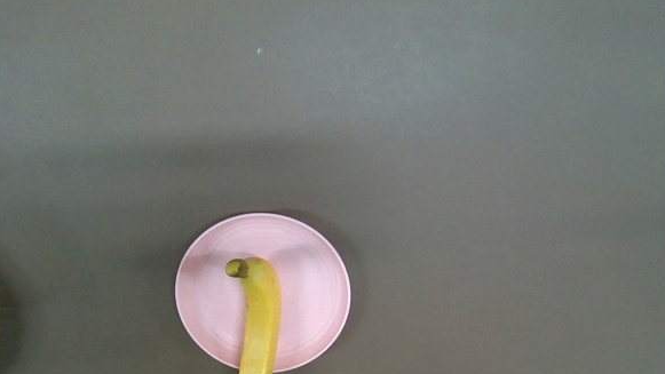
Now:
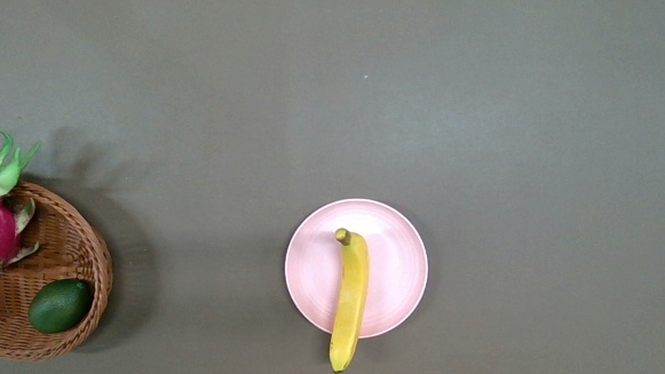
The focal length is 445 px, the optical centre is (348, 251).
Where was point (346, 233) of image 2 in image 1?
[240, 266]
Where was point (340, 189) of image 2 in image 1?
[238, 197]
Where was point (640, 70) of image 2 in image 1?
[604, 38]
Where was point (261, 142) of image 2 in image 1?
[128, 141]
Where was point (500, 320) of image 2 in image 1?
[438, 338]
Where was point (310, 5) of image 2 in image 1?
out of view
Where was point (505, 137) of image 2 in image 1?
[440, 126]
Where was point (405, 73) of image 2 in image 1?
[311, 45]
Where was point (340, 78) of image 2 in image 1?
[225, 52]
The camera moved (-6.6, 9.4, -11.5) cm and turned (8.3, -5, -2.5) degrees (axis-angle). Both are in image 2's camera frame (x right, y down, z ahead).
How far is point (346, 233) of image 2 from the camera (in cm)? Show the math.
In image 1: (240, 266)
Lens distortion: small
Corrected for the turn = (240, 266) rotated by (-8.3, 5, 2.5) degrees = (277, 327)
Shift in y = 327 − 233 = 94 px
Pixels from centre = 327 − 251 = 76 px
Depth = (focal length × move down − pixels from centre × move ahead) / shift = (445 × 9.4 − 76 × (-11.5)) / 94 = (4183 − (-874)) / 94 = 5057 / 94 = 53.8 cm
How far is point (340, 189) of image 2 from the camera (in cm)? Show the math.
In image 1: (238, 197)
Lens distortion: small
Corrected for the turn = (238, 197) rotated by (-8.3, 5, 2.5) degrees = (280, 258)
Shift in y = 258 − 189 = 69 px
Pixels from centre = 258 − 251 = 7 px
Depth = (focal length × move down − pixels from centre × move ahead) / shift = (445 × 9.4 − 7 × (-11.5)) / 69 = (4183 − (-80.5)) / 69 = 4263.5 / 69 = 61.8 cm
